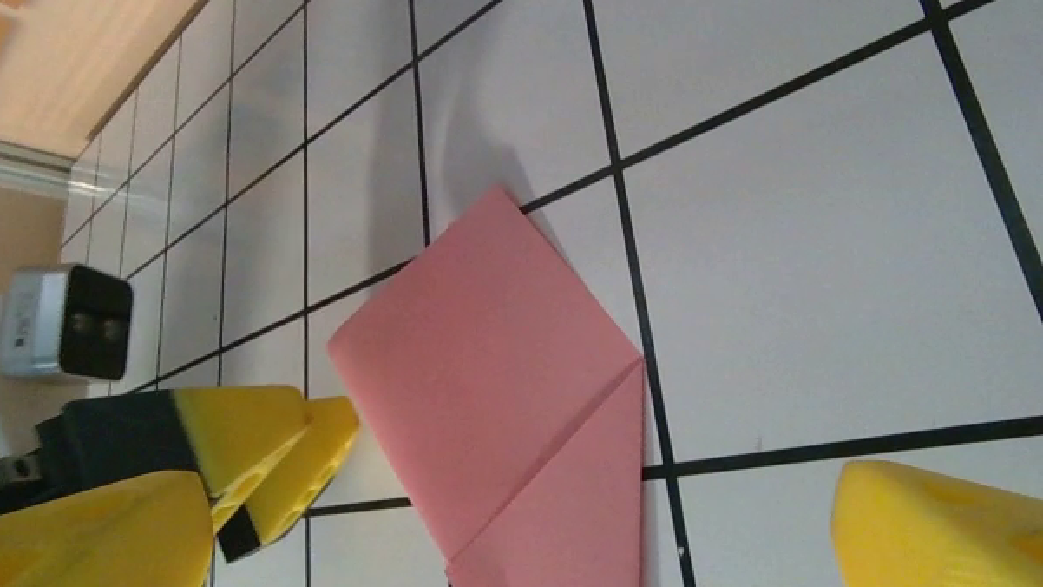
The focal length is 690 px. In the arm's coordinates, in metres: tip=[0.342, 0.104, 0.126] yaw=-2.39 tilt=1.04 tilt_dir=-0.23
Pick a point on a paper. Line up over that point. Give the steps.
Paper: at (491, 377)
Where the gripper would land: (830, 490)
Error right in the picture ≈ -0.108 m
Error up in the picture ≈ 0.040 m
Picture right, in the arm's axes = (cos(yaw), sin(yaw)) = (cos(-2.39), sin(-2.39)) = (-0.731, -0.683)
Picture up, in the arm's axes = (-sin(yaw), cos(yaw)) = (0.683, -0.731)
Move = error right × picture right + error up × picture up = -0.108 × (-0.731, -0.683) + 0.040 × (0.683, -0.731) = (0.106, 0.045) m
New position = tip + move = (0.342, 0.104) + (0.106, 0.045) = (0.448, 0.149) m
Length of the move = √(0.106² + 0.045²) = 0.115 m
Lined up before moving (within 0.02 m)? 0.115 ≥ 0.02, so no
